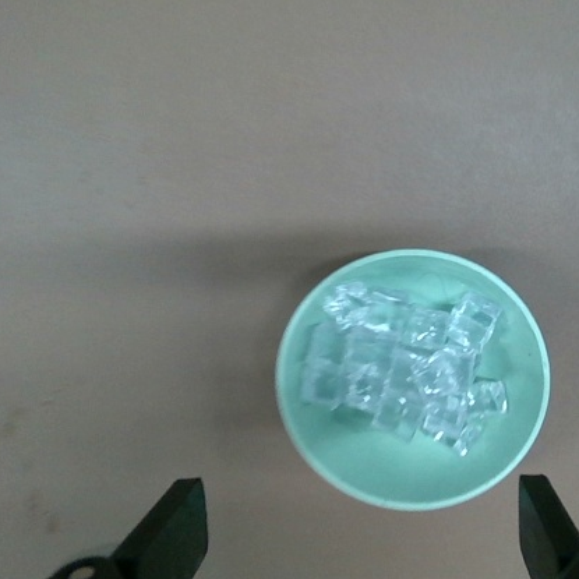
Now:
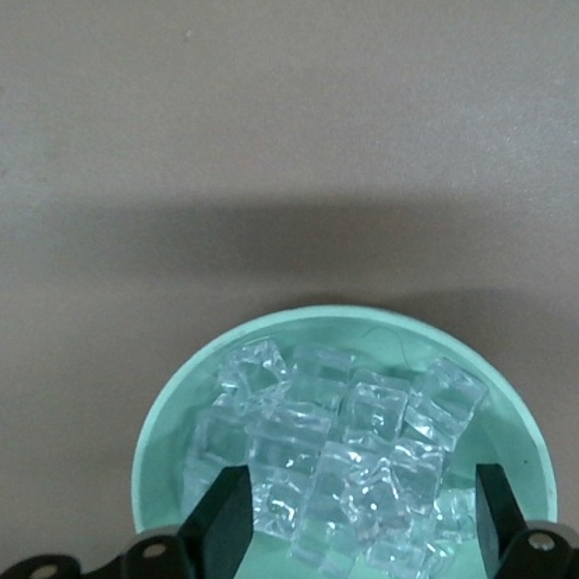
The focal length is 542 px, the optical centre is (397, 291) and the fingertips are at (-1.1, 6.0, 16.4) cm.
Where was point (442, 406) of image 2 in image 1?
[474, 323]
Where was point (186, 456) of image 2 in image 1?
[307, 357]
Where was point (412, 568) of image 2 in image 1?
[455, 430]
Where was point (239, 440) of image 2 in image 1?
[340, 346]
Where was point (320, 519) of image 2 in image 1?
[394, 397]
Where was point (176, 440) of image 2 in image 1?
[301, 346]
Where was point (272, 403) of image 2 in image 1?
[360, 322]
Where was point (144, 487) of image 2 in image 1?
[286, 373]
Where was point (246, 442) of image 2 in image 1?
[344, 348]
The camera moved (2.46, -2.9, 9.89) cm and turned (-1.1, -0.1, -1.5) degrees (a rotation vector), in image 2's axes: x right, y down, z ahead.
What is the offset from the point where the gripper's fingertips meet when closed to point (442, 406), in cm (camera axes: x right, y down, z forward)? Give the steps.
Match in image 1: (474, 323)
Lens distortion: small
With the camera's turn undone = (474, 323) rotated by (1.1, 0.1, 1.5) degrees = (474, 315)
Shift in y = 315 - 406 = -91 px
Pixels from centre = 315 - 291 = 24 px
Depth = (focal length * move down - pixels from centre * move ahead) / shift = (542 * (-2.9) - 24 * 9.89) / (-91) = (-1571.8 - 237.36) / (-91) = -1809.16 / (-91) = 19.9 cm
Right of the camera = (x - centre x) * depth / focal length = (442 - 397) * 19.9 / 542 = 1.7 cm
Down from the camera = (y - centre y) * depth / focal length = (406 - 291) * 19.9 / 542 = 4.2 cm
From the fingertips = (right, down, depth) - fingertips = (1.7, 4.2, 19.9) - (-1.1, 6.0, 16.4) = (2.8, -1.8, 3.5) cm
Is that point where the fingertips would close? no
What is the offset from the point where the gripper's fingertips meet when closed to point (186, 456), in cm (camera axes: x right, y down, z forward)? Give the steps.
Match in image 1: (307, 357)
Lens distortion: small
With the camera's turn undone = (307, 357) rotated by (1.1, 0.1, 1.5) degrees = (307, 344)
Shift in x = 307 - 186 = 121 px
Pixels from centre = 307 - 397 = -90 px
Depth = (focal length * move right - pixels from centre * move ahead) / shift = (542 * 2.46 - (-90) * 9.89) / 121 = (1333.32 - (-890.1)) / 121 = 2223.42 / 121 = 18.4 cm
Right of the camera: about -7.2 cm
Down from the camera: about 5.7 cm
From the fingertips = (right, down, depth) - fingertips = (-7.2, 5.7, 18.4) - (-1.1, 6.0, 16.4) = (-6.1, -0.3, 2.0) cm
Is that point where the fingertips would close? no
